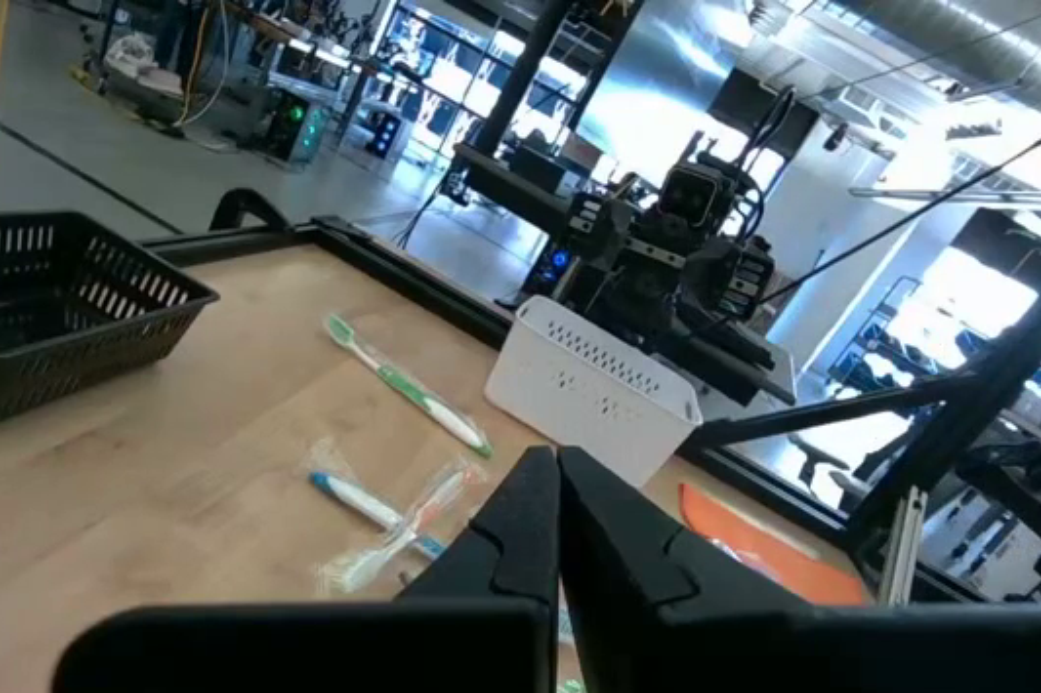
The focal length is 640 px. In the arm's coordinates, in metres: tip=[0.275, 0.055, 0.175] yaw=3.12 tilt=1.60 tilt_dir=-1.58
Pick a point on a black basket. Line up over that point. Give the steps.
Black basket: pixel (20, 305)
Spot straight below the gripper: below the image
Offset right in the image ≈ -0.242 m
Offset up in the image ≈ 0.262 m
Image right, in the arm's axes = (cos(yaw), sin(yaw)) = (cos(3.12), sin(3.12)) = (-1.000, 0.022)
Image up, in the arm's axes = (-sin(yaw), cos(yaw)) = (-0.022, -1.000)
Move = offset right · image right + offset up · image up = -0.242 · (-1.000, 0.022) + 0.262 · (-0.022, -1.000) = (0.236, -0.267) m
Goal = tip + move = (0.275, 0.055) + (0.236, -0.267) = (0.511, -0.212) m
Length of the move = √(0.236² + (-0.267)²) = 0.356 m
Lined up before moving (within 0.02 m)? 0.356 ≥ 0.02, so no
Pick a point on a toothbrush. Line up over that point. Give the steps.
Toothbrush: pixel (444, 416)
Spot straight below the gripper: below the image
Offset right in the image ≈ 0.026 m
Offset up in the image ≈ 0.377 m
Image right, in the arm's axes = (cos(yaw), sin(yaw)) = (cos(3.12), sin(3.12)) = (-1.000, 0.022)
Image up, in the arm's axes = (-sin(yaw), cos(yaw)) = (-0.022, -1.000)
Move = offset right · image right + offset up · image up = 0.026 · (-1.000, 0.022) + 0.377 · (-0.022, -1.000) = (-0.034, -0.376) m
Goal = tip + move = (0.275, 0.055) + (-0.034, -0.376) = (0.241, -0.321) m
Length of the move = √((-0.034)² + (-0.376)²) = 0.378 m
Lined up before moving (within 0.02 m)? 0.378 ≥ 0.02, so no
